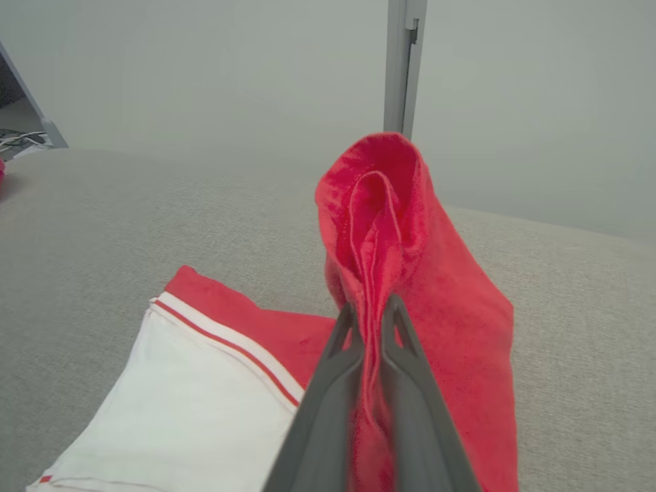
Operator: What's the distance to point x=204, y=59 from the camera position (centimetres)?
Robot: approx. 72.0 cm
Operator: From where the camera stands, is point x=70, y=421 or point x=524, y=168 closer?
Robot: point x=70, y=421
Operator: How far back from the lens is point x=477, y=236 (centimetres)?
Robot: approx. 34.8 cm
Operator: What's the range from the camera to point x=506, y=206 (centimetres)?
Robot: approx. 63.5 cm
